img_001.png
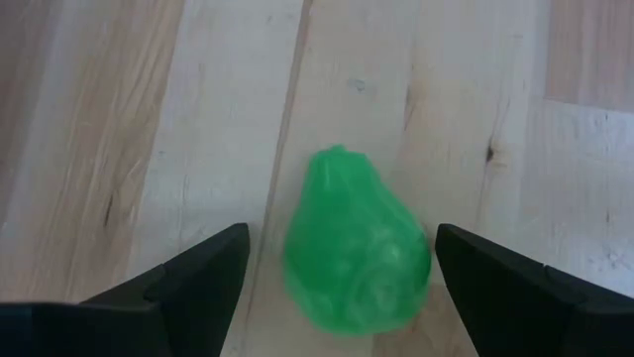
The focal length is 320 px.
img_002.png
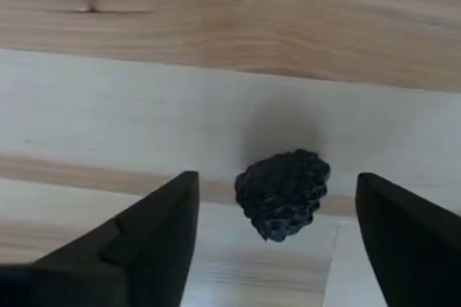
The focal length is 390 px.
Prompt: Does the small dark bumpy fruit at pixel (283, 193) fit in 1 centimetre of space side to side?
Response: no

